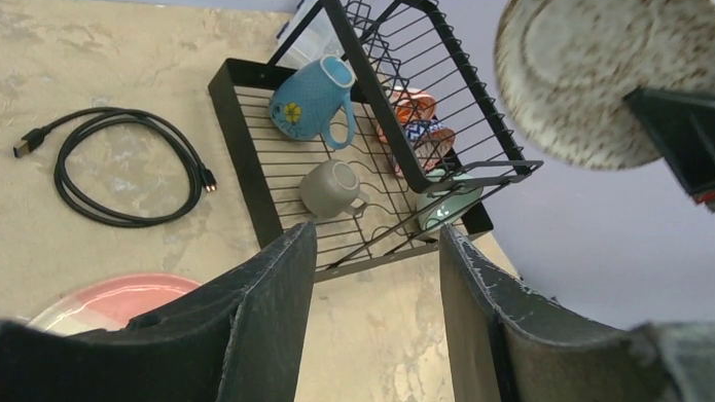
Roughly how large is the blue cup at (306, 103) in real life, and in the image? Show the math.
Real span ≈ 10.8 cm
Edge pixels: (269, 104), (351, 102)
Span in the image = √((351 − 269)² + (104 − 102)²) = 82 px
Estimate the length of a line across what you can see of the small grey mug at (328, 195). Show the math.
Real span ≈ 7.4 cm
Edge pixels: (309, 210), (357, 175)
Span in the image = √((357 − 309)² + (210 − 175)²) = 59 px
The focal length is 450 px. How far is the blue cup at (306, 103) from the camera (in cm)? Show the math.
Depth = focal length × real span ÷ span in the image = 450 × 10.8 ÷ 82 = 59.3 cm
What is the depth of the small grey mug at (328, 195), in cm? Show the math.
Depth = focal length × real span ÷ span in the image = 450 × 7.4 ÷ 59 = 56.4 cm
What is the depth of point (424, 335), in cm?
60.9
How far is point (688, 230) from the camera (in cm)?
74.8
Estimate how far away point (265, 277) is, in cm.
9.5
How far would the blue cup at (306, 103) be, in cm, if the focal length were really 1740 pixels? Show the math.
Depth = focal length × real span ÷ span in the image = 1740 × 10.8 ÷ 82 = 229.2 cm
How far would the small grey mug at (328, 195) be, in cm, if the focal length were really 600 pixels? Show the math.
Depth = focal length × real span ÷ span in the image = 600 × 7.4 ÷ 59 = 75.3 cm
